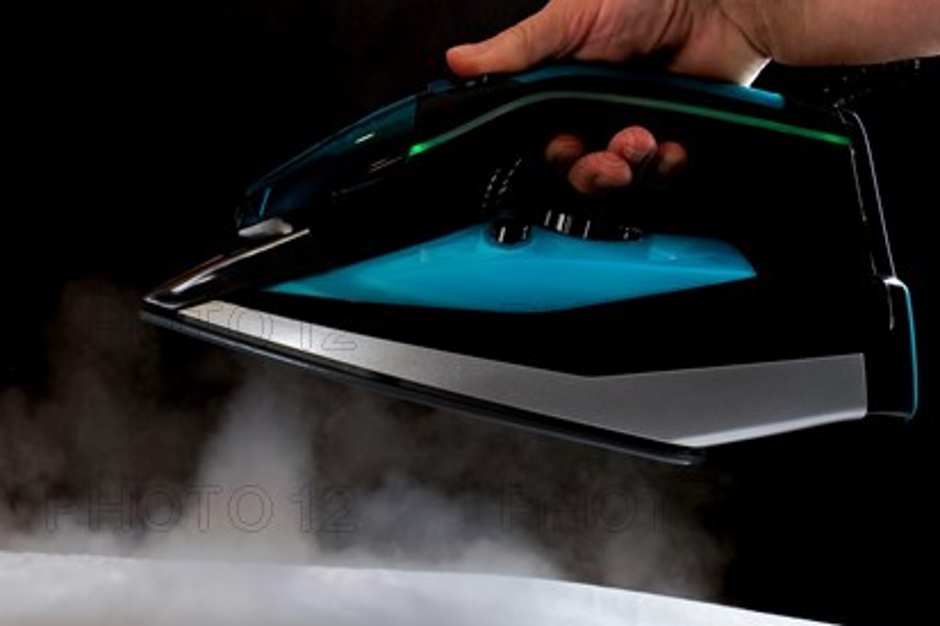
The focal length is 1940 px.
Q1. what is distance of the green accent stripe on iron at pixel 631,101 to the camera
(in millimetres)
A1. Approximately 718 millimetres.

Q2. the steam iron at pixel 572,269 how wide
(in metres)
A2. Approximately 0.140 metres.

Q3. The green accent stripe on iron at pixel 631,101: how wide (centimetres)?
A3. Approximately 0.4 centimetres.

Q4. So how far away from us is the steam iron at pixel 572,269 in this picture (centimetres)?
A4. Approximately 72.8 centimetres.

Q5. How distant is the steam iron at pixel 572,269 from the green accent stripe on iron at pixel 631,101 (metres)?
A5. Approximately 0.066 metres.

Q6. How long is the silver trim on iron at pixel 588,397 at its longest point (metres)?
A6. Approximately 0.260 metres.

